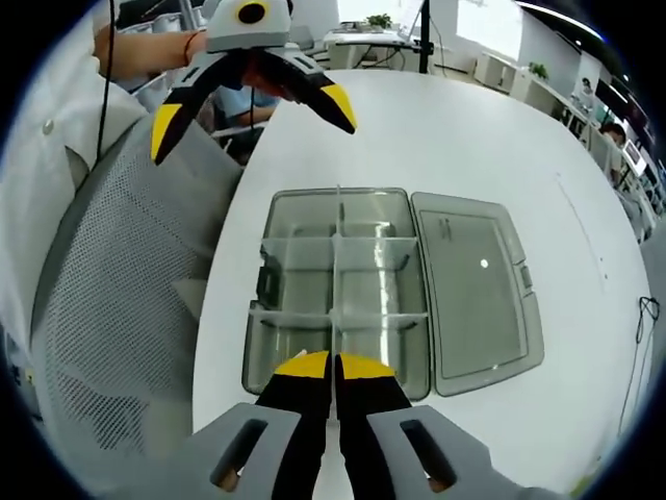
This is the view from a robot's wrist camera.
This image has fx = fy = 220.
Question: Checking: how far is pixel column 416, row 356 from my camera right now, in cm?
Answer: Roughly 13.3 centimetres from the viewpoint.

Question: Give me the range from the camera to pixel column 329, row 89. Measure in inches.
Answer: The depth is 5.7 inches.

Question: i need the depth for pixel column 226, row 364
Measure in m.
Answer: 0.161 metres.

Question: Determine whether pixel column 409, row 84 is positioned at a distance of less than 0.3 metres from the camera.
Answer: Nope.

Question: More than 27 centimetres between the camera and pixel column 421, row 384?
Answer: Nope.

